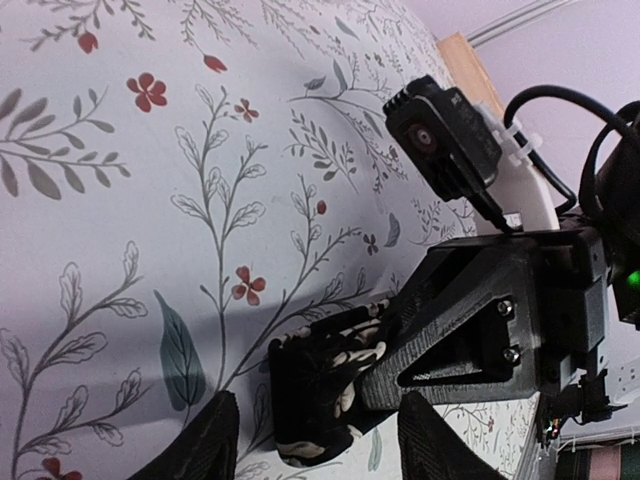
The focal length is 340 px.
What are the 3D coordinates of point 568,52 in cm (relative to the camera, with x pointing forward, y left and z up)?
(55.4, -57.3, 41.6)

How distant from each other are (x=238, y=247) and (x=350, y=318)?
0.056m

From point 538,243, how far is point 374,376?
0.287 feet

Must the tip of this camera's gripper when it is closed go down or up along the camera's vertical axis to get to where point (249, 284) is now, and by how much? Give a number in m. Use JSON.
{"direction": "up", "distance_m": 0.034}

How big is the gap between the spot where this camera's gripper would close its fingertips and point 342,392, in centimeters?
1.0

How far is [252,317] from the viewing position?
0.114 meters

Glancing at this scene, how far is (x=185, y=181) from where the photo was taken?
0.359 feet

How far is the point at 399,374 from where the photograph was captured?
11.7 cm

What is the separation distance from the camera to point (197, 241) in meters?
0.107

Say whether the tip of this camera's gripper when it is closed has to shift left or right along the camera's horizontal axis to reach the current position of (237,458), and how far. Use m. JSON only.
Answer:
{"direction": "left", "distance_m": 0.026}

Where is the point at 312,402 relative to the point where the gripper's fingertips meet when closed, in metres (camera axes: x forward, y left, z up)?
(0.002, 0.002, 0.001)

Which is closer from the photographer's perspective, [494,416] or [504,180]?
[504,180]

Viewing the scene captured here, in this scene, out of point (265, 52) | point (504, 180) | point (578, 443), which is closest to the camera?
point (504, 180)

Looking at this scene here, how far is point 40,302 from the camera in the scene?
0.066 m

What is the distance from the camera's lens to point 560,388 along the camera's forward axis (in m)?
0.106

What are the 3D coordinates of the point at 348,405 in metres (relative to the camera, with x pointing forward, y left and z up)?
(0.104, -0.011, -0.057)

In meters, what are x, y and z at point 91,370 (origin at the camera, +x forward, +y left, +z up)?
(0.071, 0.059, -0.035)

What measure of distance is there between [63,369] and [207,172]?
0.264 ft

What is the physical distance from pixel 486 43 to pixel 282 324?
34.09 inches

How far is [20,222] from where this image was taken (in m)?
0.066

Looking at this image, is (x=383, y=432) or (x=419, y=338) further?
(x=383, y=432)

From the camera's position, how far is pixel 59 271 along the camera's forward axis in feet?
0.236

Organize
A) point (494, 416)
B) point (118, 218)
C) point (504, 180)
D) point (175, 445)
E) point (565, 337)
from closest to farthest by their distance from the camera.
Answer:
point (175, 445) → point (118, 218) → point (565, 337) → point (504, 180) → point (494, 416)

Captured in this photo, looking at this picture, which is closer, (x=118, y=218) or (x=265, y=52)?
(x=118, y=218)

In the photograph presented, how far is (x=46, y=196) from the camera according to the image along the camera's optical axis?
7.3 cm

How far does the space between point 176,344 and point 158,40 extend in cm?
11.6

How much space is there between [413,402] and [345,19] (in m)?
0.291
